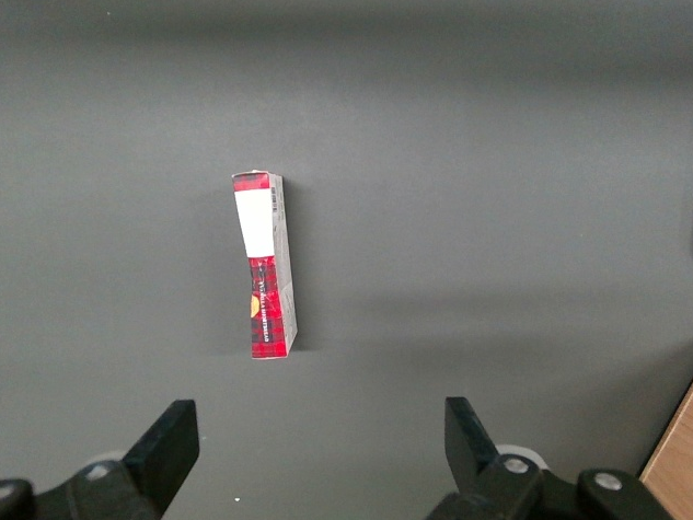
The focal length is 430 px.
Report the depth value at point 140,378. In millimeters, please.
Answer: 566 mm
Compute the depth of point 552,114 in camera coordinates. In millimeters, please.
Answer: 499 mm
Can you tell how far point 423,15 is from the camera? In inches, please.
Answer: 19 in
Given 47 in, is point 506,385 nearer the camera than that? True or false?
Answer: true
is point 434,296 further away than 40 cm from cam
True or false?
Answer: true
